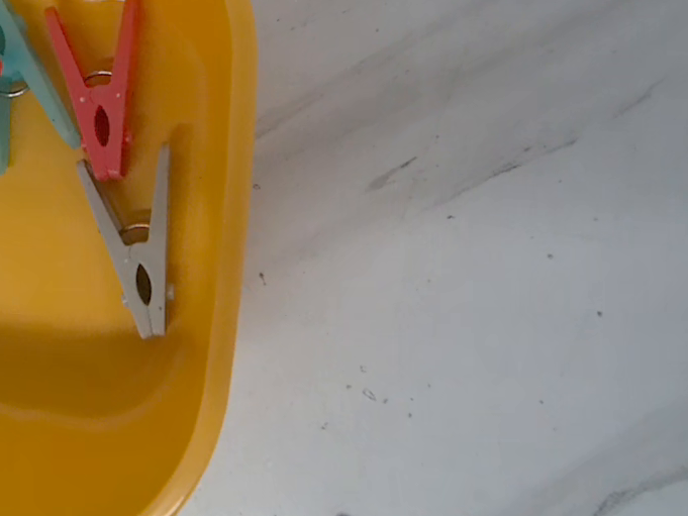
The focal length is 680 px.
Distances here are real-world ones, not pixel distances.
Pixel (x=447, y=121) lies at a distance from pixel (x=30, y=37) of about 13.7 cm.
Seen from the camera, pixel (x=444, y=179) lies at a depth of 22.3 cm.
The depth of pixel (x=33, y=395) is 21.3 cm.
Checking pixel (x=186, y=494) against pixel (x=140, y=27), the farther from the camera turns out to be pixel (x=140, y=27).
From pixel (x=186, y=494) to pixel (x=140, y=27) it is 13.2 cm.
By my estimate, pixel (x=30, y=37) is 20.4 cm from the camera.
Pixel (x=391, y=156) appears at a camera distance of 22.1 cm.
